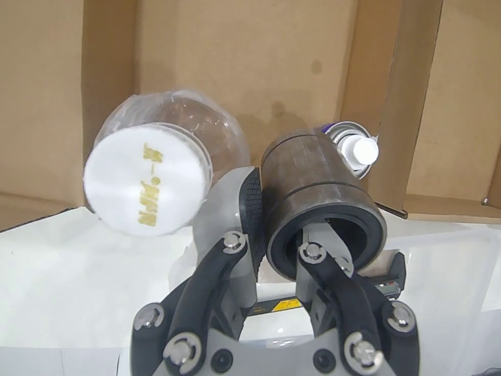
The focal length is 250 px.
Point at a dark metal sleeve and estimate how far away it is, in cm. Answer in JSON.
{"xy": [316, 194], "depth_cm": 10.7}
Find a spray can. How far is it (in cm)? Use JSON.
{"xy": [354, 148], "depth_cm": 15.0}
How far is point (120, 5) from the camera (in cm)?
17.0
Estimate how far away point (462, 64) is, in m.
0.283
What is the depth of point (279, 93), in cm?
24.1
